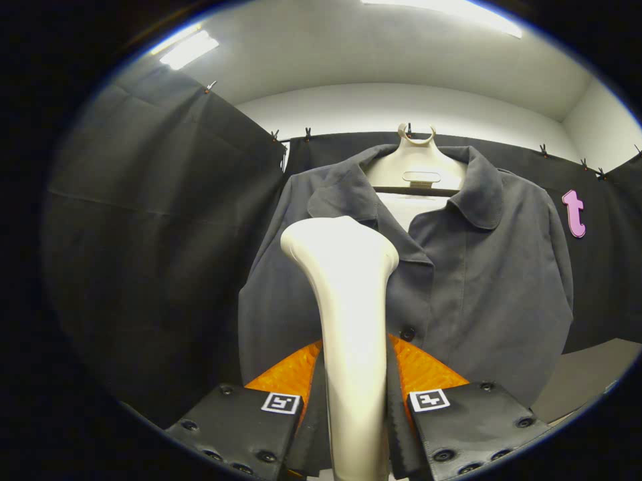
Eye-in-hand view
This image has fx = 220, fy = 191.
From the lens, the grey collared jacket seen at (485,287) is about 180 millimeters away.
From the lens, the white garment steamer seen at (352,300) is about 116 millimeters away.
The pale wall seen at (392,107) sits 1504 millimeters from the camera.
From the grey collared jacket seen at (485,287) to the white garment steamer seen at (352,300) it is 170 millimeters.
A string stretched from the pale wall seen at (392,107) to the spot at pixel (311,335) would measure 2036 millimeters.
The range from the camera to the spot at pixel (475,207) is 198 millimeters.
